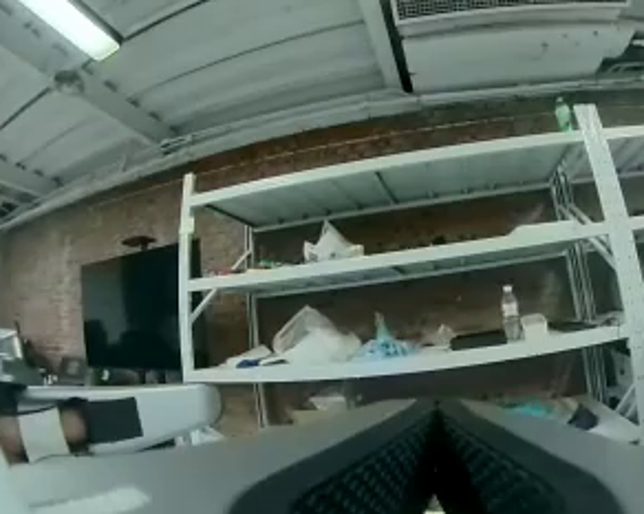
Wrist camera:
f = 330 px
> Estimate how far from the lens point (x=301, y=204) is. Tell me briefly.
In this image, the depth of point (x=301, y=204) is roughly 1.86 m.
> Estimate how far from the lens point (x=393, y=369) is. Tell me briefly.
In this image, the depth of point (x=393, y=369) is roughly 1.21 m.
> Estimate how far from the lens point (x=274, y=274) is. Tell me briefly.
In this image, the depth of point (x=274, y=274) is roughly 1.46 m.
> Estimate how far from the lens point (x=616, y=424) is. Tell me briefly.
In this image, the depth of point (x=616, y=424) is roughly 0.88 m.
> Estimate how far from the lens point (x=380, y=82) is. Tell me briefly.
In this image, the depth of point (x=380, y=82) is roughly 2.15 m.
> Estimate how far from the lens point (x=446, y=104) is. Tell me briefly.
In this image, the depth of point (x=446, y=104) is roughly 1.89 m.
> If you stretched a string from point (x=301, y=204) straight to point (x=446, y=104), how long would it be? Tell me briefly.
Point (x=446, y=104) lies at a distance from point (x=301, y=204) of about 1.11 m.
